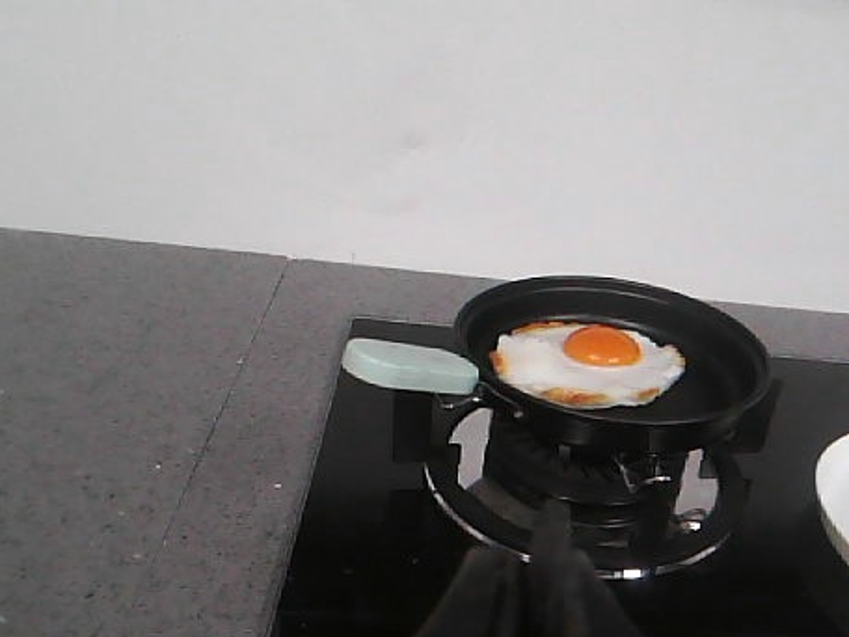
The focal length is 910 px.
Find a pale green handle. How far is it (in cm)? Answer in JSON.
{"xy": [391, 364], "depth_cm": 36.7}
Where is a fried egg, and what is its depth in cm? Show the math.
Location: (574, 364)
Endpoints: (490, 357), (681, 374)
Size in the image = √((681 − 490)² + (374 − 357)²) = 192 px
Physical size ≈ 10.1 cm
Distance from the camera = focal length × physical size ÷ size in the image = 910 × 10.1 ÷ 192 = 47.9 cm
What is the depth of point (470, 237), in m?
0.721
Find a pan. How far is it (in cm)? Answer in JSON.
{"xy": [723, 382], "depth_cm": 48.2}
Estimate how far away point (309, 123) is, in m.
0.666
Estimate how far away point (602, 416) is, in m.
0.408
